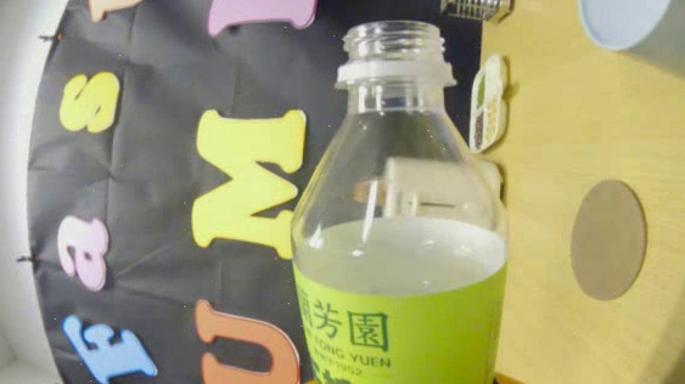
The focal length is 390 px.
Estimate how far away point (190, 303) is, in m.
0.87
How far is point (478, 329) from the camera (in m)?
0.10
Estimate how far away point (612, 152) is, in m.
0.32
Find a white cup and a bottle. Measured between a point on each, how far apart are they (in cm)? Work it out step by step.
White cup: pixel (681, 6), depth ≈ 9.5 cm
Bottle: pixel (400, 215), depth ≈ 9.4 cm
Gap in the image plane ≈ 14.1 cm
Depth gap = 9.5 - 9.4 = 0.1 cm
Total distance = √(gap in the image plane² + depth gap²) = √(14.1² + 0.1²) = 14.1 cm
